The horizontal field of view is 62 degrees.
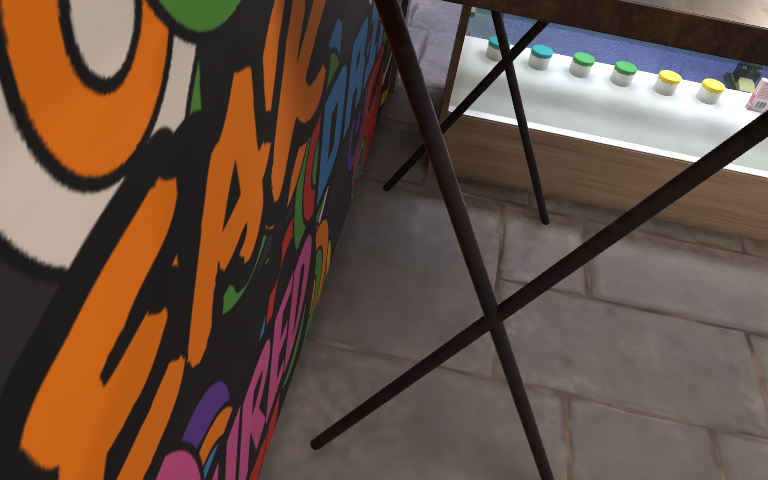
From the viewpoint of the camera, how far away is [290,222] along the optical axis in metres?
0.885

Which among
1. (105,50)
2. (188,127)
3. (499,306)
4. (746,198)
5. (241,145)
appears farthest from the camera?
(746,198)

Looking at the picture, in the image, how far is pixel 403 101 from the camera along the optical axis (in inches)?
82.00

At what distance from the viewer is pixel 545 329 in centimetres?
143.9

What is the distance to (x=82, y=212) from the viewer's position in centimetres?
32.1

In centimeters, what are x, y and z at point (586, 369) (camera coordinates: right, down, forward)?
(43.5, 27.8, 137.1)

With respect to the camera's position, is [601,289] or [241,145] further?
[601,289]

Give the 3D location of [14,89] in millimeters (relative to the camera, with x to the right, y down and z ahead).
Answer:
(-144, -59, 249)

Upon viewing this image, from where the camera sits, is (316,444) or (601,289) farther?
(601,289)

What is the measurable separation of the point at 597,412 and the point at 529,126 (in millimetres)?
757

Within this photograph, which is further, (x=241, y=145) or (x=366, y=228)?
(x=366, y=228)

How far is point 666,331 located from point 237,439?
106.7 centimetres

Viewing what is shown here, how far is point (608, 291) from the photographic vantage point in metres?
1.557

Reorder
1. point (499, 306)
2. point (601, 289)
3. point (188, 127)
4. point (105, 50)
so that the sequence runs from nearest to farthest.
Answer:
1. point (105, 50)
2. point (188, 127)
3. point (499, 306)
4. point (601, 289)

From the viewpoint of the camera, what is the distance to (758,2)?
1.794 feet

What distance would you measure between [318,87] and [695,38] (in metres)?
0.498

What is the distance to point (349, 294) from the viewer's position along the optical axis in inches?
56.57

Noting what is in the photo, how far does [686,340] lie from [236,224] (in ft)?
4.026

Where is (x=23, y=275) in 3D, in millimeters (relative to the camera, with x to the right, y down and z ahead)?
(-159, 16, 282)

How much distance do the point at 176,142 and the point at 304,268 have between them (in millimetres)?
694

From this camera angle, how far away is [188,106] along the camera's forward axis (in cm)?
42.9

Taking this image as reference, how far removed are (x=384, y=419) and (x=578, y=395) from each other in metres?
0.414

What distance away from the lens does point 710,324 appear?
59.91 inches
